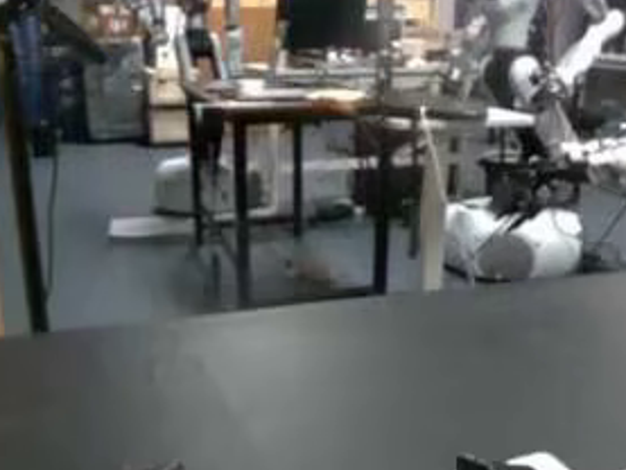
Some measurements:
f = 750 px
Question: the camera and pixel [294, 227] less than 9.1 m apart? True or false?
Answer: true

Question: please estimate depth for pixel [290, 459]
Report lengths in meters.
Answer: Approximately 0.42 m.

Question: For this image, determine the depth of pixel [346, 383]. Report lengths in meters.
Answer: It's about 0.51 m away.

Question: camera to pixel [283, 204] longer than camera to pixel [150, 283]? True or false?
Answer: true

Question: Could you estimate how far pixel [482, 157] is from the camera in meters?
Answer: That's 4.03 m.

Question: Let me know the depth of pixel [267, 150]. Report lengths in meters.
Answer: Roughly 3.96 m.

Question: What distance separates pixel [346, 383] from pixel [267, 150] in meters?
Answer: Around 3.51 m.

